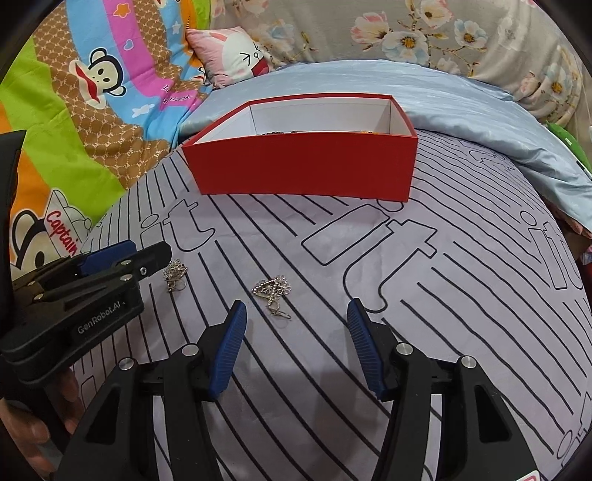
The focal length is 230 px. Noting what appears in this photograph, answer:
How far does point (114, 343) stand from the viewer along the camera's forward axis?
0.447ft

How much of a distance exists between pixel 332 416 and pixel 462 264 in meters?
0.140

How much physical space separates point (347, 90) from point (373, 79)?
8.86 inches

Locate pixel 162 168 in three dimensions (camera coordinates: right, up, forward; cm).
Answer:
(-24.0, 14.2, 33.9)

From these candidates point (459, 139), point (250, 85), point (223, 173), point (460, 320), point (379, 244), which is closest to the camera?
point (460, 320)

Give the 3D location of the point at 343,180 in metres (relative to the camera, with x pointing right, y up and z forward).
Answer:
(0.041, 0.062, 0.196)

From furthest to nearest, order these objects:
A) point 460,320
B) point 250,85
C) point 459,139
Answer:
point 250,85, point 459,139, point 460,320

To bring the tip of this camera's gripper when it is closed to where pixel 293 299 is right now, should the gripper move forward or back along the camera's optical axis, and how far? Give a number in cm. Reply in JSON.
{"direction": "forward", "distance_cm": 2.1}

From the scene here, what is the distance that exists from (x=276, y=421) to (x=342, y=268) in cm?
11.0

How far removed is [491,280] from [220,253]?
222 millimetres

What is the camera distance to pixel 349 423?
0.093 m

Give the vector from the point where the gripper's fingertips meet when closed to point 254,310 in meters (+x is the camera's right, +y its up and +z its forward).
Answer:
(-0.030, -0.005, 0.019)

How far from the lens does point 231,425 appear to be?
9.8 centimetres

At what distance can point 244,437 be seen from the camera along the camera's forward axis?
0.093 metres

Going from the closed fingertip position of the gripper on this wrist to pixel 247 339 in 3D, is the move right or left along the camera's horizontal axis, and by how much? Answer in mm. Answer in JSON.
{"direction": "left", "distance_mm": 33}

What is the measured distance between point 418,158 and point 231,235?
0.778ft

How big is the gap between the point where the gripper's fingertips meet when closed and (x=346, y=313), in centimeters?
3.1

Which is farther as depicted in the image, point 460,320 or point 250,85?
point 250,85

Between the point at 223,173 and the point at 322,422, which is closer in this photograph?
the point at 322,422

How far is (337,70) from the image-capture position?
2.208 ft

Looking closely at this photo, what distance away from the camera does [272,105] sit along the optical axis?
1.033ft

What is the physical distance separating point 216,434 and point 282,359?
0.212 feet

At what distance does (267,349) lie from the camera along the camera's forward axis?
0.423 ft

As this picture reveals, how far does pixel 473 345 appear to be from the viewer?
10.3 cm

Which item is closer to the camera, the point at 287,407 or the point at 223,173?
the point at 287,407

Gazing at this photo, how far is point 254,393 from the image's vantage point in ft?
0.366

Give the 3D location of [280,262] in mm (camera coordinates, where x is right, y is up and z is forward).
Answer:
(-12, -10, 171)
